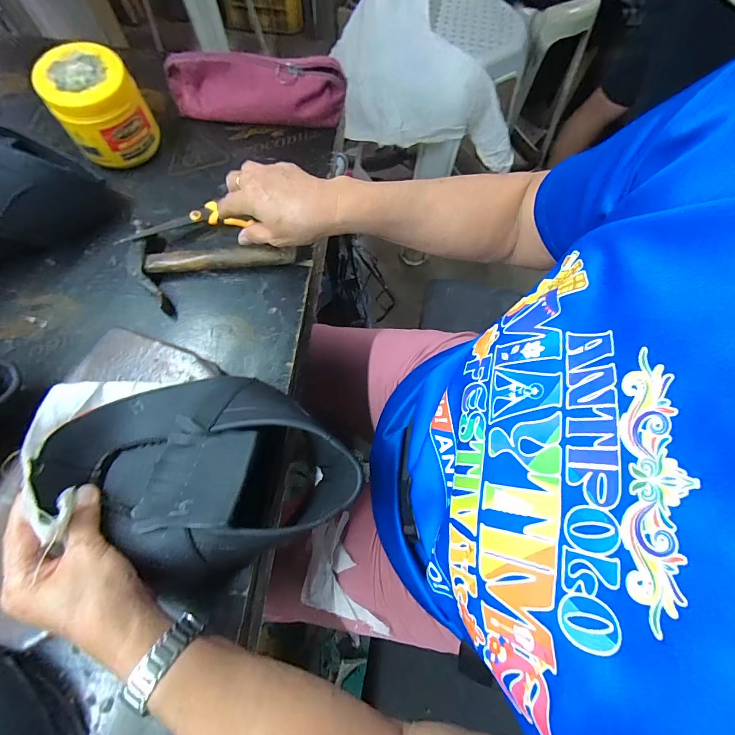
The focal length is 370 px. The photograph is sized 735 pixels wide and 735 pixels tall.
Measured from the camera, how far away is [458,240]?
1.231 ft

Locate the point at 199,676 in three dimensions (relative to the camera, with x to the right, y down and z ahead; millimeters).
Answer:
(-108, 200, 239)

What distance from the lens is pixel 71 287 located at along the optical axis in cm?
42.2

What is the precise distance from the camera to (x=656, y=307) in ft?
0.565

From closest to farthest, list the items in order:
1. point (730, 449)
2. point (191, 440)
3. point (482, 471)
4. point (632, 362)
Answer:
point (730, 449) → point (632, 362) → point (482, 471) → point (191, 440)

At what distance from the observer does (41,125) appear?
49.4 centimetres

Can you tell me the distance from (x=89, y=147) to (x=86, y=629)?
50.4 centimetres

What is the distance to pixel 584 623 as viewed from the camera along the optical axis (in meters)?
0.166

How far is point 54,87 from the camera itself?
39.8cm

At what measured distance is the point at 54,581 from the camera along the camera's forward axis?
0.800 ft

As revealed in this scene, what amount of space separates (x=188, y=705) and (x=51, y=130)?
66.7cm

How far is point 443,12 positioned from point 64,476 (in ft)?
3.591

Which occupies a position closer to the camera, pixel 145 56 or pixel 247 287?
pixel 247 287

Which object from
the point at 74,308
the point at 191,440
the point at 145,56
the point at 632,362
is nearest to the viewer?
the point at 632,362

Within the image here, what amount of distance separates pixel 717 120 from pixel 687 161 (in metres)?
0.016

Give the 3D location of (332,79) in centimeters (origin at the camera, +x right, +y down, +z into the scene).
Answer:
(-4.4, -36.3, 46.5)

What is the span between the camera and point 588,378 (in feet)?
0.648

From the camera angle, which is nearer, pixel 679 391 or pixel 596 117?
pixel 679 391

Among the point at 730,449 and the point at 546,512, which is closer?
the point at 730,449

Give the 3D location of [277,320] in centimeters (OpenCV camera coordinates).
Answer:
(-10.1, -5.2, 41.4)

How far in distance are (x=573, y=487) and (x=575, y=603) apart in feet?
0.171

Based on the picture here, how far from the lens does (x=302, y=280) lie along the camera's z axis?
17.02 inches

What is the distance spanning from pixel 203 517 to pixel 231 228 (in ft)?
1.103
